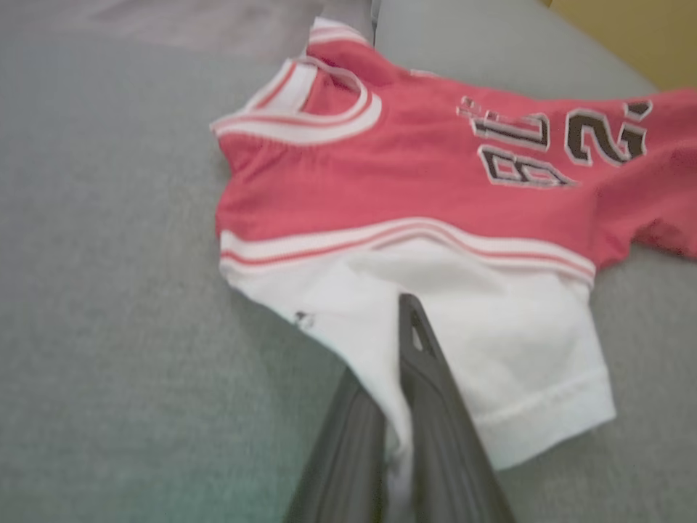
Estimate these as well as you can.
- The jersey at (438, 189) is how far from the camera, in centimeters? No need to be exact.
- Maybe 19 centimeters.
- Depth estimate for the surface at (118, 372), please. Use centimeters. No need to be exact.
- 11 centimeters, roughly.
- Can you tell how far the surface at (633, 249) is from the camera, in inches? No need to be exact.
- Looks like 7 inches.
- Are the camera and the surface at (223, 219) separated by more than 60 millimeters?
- yes
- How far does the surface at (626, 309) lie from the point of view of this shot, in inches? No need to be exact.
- Roughly 6 inches.
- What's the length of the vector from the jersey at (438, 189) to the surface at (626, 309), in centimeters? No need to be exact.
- Around 11 centimeters, point to point.
